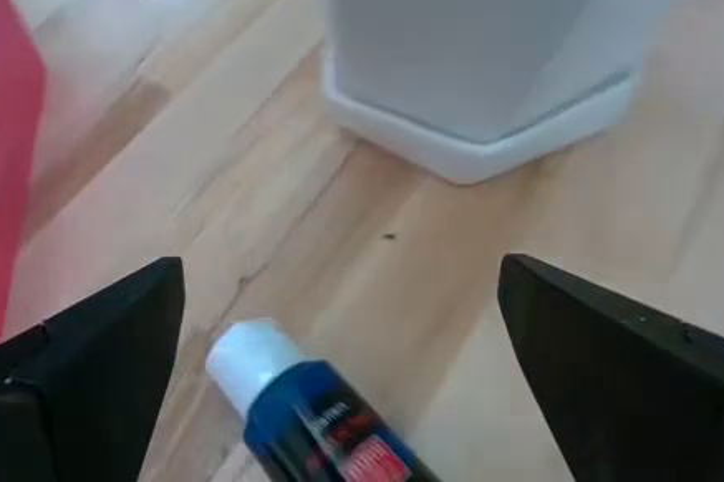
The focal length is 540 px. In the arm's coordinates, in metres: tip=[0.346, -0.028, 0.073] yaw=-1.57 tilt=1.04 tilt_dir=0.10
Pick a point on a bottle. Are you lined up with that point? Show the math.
Bottle: pixel (312, 419)
Where the gripper would land, going straight down: (376, 406)
Offset right in the image ≈ -0.016 m
Offset up in the image ≈ -0.013 m
Image right, in the arm's axes = (cos(yaw), sin(yaw)) = (cos(-1.57), sin(-1.57)) = (0.001, -1.000)
Image up, in the arm's axes = (-sin(yaw), cos(yaw)) = (1.000, 0.001)
Move = offset right * image right + offset up * image up = -0.016 * (0.001, -1.000) + (-0.013) * (1.000, 0.001) = (-0.013, 0.016) m
New position = tip + move = (0.346, -0.028) + (-0.013, 0.016) = (0.333, -0.012) m
Distance to move = sqrt((-0.013)^2 + 0.016^2) = 0.021 m
Lined up (within 0.02 m)? 0.021 >= 0.02, so no
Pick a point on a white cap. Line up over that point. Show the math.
White cap: pixel (249, 353)
Where the gripper would land, going straight down: (376, 406)
Offset right in the image ≈ -0.035 m
Offset up in the image ≈ 0.008 m
Image right, in the arm's axes = (cos(yaw), sin(yaw)) = (cos(-1.57), sin(-1.57)) = (0.001, -1.000)
Image up, in the arm's axes = (-sin(yaw), cos(yaw)) = (1.000, 0.001)
Move = offset right * image right + offset up * image up = -0.035 * (0.001, -1.000) + 0.008 * (1.000, 0.001) = (0.008, 0.035) m
New position = tip + move = (0.346, -0.028) + (0.008, 0.035) = (0.354, 0.007) m
Distance to move = sqrt(0.008^2 + 0.035^2) = 0.036 m
Already lined up (within 0.02 m)? 0.036 >= 0.02, so no
